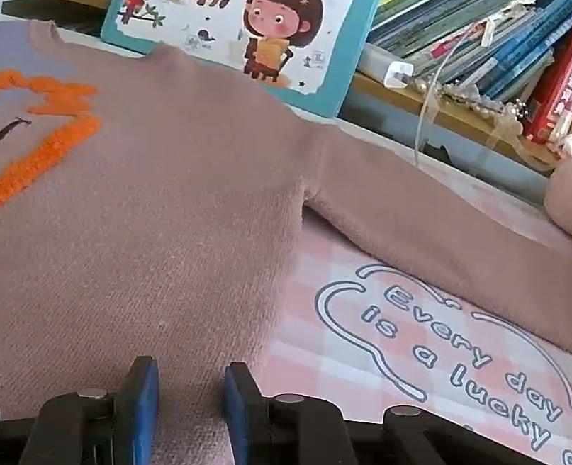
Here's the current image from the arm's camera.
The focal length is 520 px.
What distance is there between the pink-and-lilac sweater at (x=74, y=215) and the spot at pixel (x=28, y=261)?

4.1cm

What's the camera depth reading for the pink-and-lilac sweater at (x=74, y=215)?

22.0cm

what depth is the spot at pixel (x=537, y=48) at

51.2cm

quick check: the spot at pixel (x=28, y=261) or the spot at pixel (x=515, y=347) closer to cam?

The spot at pixel (x=28, y=261)

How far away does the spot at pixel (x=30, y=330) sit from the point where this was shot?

15.3cm

